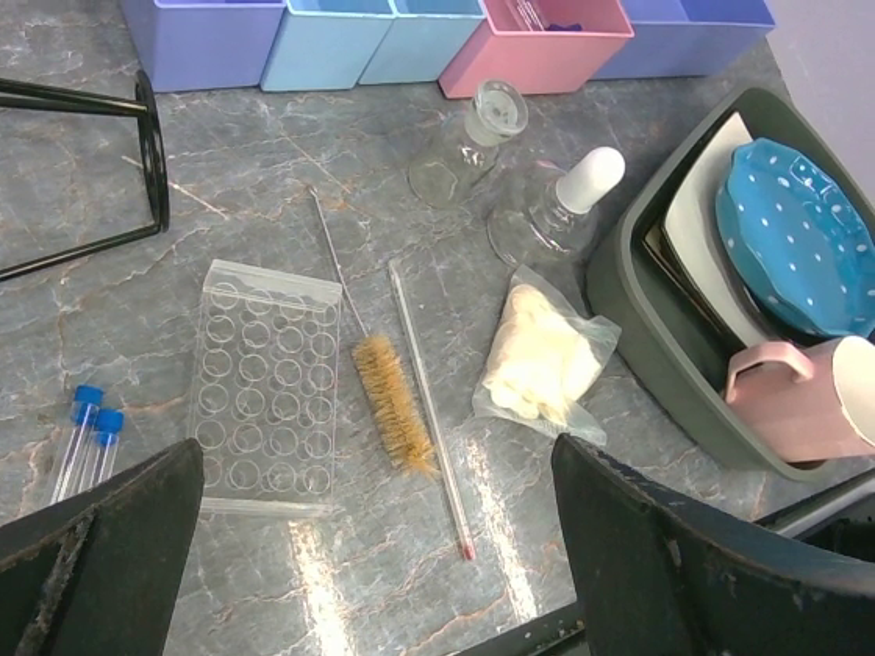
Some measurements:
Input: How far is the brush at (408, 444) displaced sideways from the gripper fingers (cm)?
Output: For the brush at (408, 444): 1.7 centimetres right.
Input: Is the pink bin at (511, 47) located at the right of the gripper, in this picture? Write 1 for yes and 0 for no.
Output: 1
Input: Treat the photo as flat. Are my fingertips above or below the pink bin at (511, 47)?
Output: The fingertips appear below the pink bin at (511, 47) in the photo.
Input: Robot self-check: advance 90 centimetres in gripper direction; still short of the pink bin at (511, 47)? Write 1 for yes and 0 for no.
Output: 0
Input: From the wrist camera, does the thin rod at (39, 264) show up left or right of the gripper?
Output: Looks like left.
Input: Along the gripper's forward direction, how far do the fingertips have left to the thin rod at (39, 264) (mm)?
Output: The thin rod at (39, 264) is 165 millimetres ahead.
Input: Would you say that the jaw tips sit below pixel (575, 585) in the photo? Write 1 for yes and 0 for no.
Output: 0.
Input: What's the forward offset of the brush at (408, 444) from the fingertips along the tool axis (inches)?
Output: I'd say 4.8 inches.
